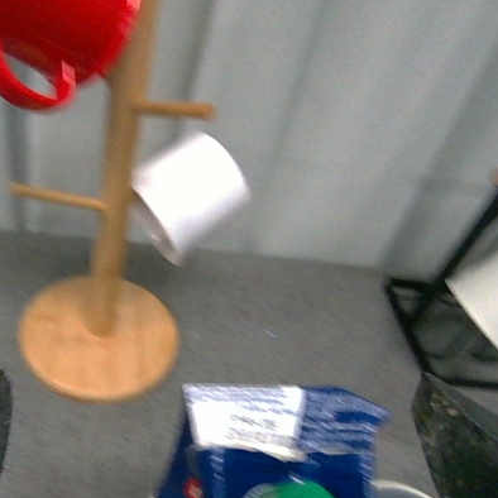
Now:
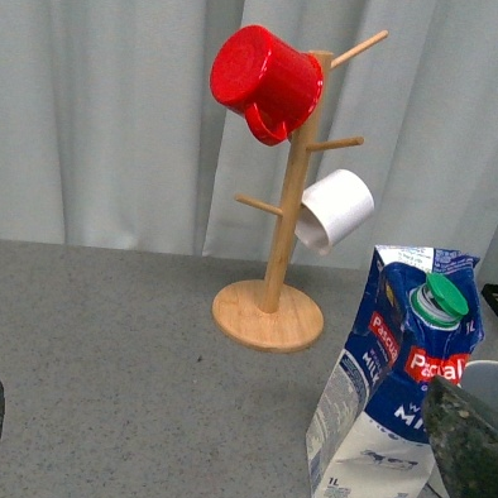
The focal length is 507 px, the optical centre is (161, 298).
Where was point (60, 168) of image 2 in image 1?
out of view
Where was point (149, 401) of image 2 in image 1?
out of view
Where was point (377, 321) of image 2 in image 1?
[193, 492]
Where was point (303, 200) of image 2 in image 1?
[137, 186]
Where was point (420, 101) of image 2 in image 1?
[328, 27]
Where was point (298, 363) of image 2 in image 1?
[132, 421]
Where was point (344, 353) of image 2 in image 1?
out of view
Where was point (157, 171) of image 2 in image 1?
out of view
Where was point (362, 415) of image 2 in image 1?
out of view
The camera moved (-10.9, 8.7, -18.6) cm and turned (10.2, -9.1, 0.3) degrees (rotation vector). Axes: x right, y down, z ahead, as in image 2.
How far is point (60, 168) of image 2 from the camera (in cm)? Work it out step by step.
Same point in image 1: out of view, so can't triangulate
Estimated depth ~ 67.1 cm
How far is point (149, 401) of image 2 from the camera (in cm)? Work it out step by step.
Same point in image 1: out of view, so can't triangulate
Estimated depth ~ 47.9 cm
